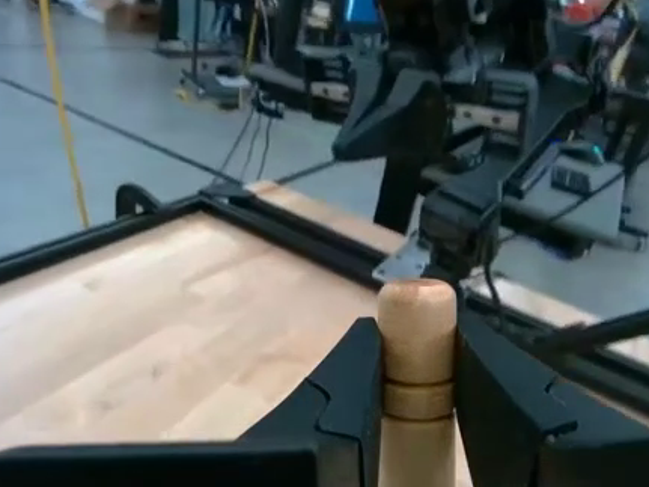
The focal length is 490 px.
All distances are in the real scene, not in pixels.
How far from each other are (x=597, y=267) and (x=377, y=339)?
10.631 feet

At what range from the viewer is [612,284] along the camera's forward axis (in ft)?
8.880

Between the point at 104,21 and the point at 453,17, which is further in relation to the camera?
the point at 104,21

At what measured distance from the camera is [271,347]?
1.625ft

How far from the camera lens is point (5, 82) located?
392.7cm

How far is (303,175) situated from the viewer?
3376 mm

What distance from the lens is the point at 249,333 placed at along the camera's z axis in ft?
1.669

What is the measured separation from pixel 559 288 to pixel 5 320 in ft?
8.570

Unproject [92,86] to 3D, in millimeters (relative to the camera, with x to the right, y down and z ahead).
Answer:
(-1992, -1352, 4363)

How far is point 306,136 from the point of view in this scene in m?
4.138

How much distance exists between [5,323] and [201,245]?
0.235m

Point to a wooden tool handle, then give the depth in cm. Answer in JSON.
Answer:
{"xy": [416, 347], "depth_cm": 9.0}

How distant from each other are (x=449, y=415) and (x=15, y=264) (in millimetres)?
545

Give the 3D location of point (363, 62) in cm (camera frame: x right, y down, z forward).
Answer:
(2.9, -13.0, 35.0)

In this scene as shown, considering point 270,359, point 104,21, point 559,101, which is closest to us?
point 270,359

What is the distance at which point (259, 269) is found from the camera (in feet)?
2.038

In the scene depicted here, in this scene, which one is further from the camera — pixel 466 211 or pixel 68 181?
pixel 68 181

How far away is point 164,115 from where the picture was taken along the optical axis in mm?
4022
